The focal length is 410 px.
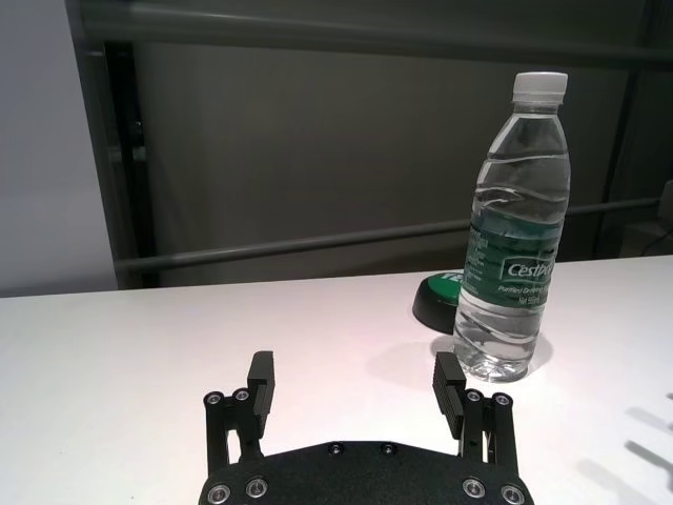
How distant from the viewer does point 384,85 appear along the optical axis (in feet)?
2.90

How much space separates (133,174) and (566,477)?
795 millimetres

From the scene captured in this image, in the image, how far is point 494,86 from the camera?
0.98 meters

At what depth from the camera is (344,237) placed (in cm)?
76.7

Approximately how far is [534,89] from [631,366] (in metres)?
0.24

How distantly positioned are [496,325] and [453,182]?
2.619ft

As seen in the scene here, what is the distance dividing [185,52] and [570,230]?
1190 mm

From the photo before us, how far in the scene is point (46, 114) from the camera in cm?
39.2

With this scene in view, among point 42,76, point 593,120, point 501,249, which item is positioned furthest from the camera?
point 593,120

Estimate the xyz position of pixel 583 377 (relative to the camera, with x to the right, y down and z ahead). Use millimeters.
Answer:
(195, 98, 320)

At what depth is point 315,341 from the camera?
364 millimetres

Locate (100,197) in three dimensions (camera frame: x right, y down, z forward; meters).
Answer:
(-0.247, -0.058, 0.434)

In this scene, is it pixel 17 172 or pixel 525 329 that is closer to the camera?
pixel 525 329

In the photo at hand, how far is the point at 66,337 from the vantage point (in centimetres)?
36.1

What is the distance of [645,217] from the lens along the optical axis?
1.16 meters

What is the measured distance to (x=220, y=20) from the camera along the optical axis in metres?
0.55

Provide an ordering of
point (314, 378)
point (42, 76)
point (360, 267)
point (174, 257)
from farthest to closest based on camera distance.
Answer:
point (360, 267)
point (174, 257)
point (42, 76)
point (314, 378)

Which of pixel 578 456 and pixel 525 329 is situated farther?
pixel 525 329

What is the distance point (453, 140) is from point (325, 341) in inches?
30.68

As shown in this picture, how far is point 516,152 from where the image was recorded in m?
0.27

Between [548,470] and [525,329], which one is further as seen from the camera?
[525,329]

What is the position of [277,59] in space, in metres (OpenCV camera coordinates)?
(-0.108, -0.370, 0.789)

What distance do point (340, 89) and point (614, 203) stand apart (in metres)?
0.78
